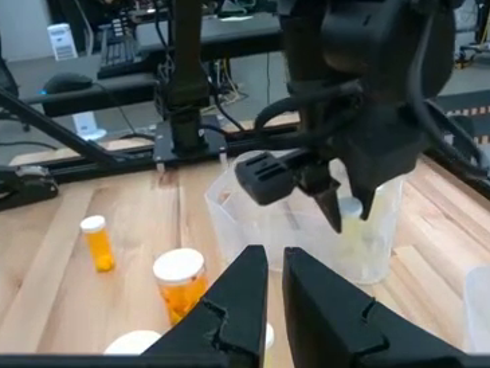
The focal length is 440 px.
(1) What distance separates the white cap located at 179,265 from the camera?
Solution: 376 mm
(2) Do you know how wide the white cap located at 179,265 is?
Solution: 43 mm
